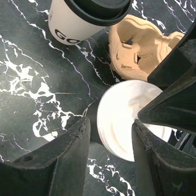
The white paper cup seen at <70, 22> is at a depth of 234 millimetres.
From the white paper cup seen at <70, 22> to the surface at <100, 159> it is 201 millimetres.
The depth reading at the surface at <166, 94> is 159 millimetres.
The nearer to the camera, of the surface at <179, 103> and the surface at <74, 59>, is the surface at <179, 103>.
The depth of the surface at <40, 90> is 284 millimetres.
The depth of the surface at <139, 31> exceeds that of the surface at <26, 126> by 57 millimetres.
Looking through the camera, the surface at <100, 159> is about 309 millimetres away.
